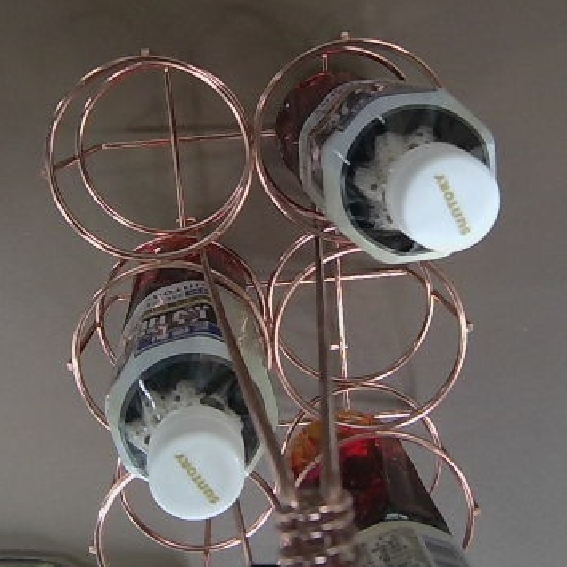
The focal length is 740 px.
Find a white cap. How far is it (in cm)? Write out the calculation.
Location: (197, 446)
Endpoints: (147, 462), (243, 462)
Apparent size = 243 - 147 = 96 px
True size ~ 3.0 cm
Depth = focal length * true size / apparent size = 740 * 3.0 / 96 = 23.1 cm
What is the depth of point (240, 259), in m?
0.442
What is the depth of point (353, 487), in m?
0.354
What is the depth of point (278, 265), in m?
0.444
